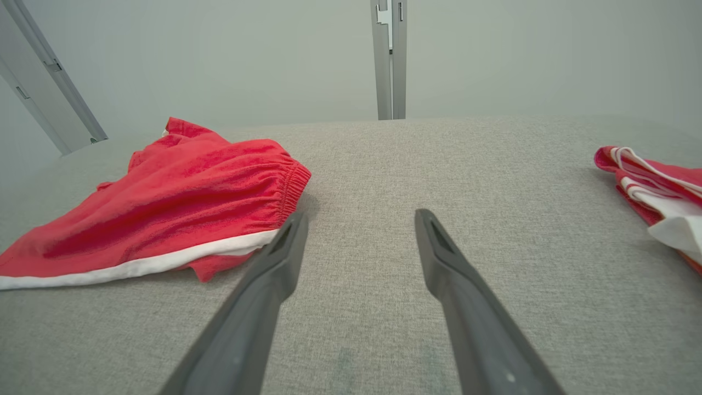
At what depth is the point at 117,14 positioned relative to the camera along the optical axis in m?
0.676

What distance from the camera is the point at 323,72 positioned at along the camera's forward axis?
685 millimetres

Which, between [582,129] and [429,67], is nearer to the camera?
[582,129]

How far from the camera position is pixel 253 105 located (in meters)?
0.767

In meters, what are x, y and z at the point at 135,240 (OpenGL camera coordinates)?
(-0.165, -0.034, -0.205)

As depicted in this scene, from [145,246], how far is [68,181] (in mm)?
305

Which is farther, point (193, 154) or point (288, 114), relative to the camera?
point (288, 114)

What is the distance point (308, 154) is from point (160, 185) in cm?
16.4

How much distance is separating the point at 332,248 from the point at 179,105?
32.85 inches

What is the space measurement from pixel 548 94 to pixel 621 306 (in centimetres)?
63.1

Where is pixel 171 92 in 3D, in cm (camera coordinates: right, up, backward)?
(-52.6, 30.4, -78.7)

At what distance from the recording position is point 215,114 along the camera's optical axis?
31.71 inches

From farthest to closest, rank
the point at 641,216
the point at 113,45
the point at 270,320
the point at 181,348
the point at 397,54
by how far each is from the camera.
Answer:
the point at 113,45
the point at 397,54
the point at 641,216
the point at 181,348
the point at 270,320

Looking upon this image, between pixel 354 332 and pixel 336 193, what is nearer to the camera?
pixel 354 332

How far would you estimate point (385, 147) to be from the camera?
0.336 m

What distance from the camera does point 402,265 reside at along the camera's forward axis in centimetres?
19.6

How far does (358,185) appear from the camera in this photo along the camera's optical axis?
27.2 cm

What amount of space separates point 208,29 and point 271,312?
0.815m

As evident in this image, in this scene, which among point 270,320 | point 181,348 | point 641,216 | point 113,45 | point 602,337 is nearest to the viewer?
point 270,320

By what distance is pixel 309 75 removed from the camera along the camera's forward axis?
0.695 metres

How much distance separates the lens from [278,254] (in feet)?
0.283

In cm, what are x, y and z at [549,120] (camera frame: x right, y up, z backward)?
(27.6, 10.4, -36.8)

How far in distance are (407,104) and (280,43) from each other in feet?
1.157
